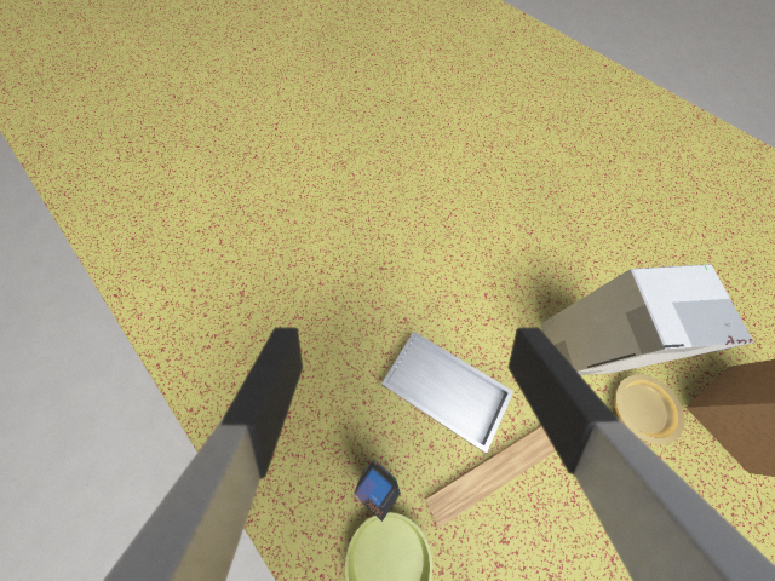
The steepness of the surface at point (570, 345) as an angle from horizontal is 90 degrees.
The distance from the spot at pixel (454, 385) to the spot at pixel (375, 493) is 10.4 centimetres.
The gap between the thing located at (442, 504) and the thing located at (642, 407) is 0.9 centimetres.
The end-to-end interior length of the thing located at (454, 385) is 8.5 centimetres.
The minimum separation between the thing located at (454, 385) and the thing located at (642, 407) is 8.3 centimetres.
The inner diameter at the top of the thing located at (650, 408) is 4.3 centimetres.
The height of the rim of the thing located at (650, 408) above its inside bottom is 0.7 centimetres.
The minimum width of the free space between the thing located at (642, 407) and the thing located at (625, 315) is 0.7 centimetres.
